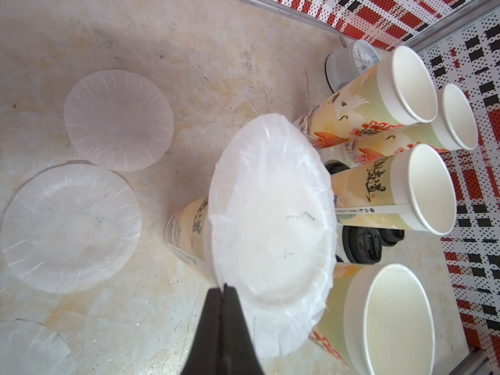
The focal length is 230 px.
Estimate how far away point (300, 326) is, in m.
0.129
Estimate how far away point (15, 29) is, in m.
0.243
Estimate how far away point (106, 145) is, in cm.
25.7
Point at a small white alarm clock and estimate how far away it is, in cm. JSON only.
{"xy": [354, 60], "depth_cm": 43.2}
